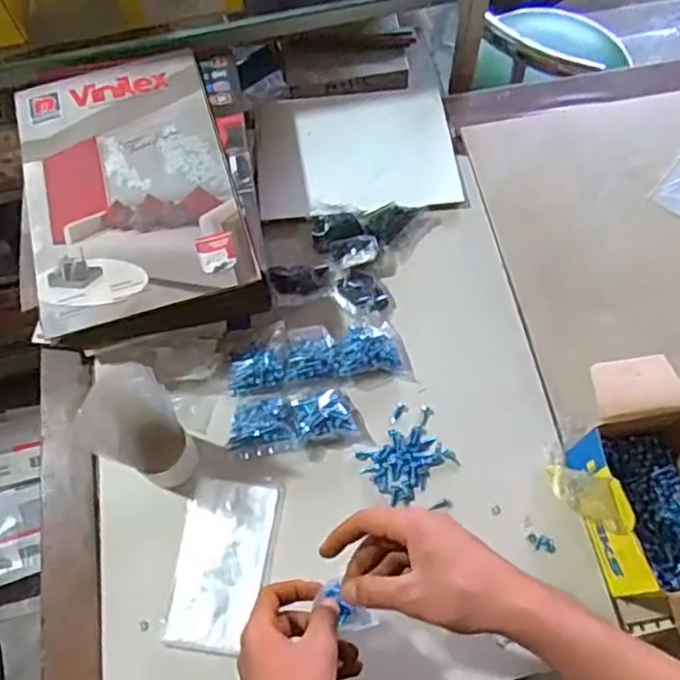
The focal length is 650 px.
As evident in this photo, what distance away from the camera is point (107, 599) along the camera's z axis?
61.8 cm

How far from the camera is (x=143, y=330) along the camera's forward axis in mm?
698

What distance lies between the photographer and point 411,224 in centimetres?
76.9

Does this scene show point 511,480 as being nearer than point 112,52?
Yes

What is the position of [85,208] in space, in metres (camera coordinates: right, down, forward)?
(-0.264, -0.137, 0.677)

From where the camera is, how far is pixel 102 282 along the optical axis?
2.086ft

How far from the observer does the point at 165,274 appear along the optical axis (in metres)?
0.64

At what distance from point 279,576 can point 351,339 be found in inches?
9.84

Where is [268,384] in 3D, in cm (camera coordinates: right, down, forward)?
(-7.5, 4.7, 68.8)

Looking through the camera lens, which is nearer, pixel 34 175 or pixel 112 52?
pixel 34 175

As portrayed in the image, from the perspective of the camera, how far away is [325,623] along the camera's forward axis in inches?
19.11

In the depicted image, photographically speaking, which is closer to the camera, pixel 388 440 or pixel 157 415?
pixel 157 415

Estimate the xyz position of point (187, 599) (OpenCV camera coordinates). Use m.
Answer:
(-0.142, 0.243, 0.608)

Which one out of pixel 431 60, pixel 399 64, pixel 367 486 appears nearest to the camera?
pixel 367 486

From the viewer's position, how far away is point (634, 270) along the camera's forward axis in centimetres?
75.7

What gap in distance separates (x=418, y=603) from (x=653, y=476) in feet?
1.06

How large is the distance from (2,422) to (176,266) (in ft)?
3.11

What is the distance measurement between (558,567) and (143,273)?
0.49m

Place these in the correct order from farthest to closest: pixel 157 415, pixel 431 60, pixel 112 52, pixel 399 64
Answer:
pixel 431 60, pixel 399 64, pixel 112 52, pixel 157 415

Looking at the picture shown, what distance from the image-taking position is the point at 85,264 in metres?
0.65

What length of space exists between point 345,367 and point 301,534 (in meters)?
0.17

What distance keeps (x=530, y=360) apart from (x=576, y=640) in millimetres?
362

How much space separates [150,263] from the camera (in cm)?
64.6
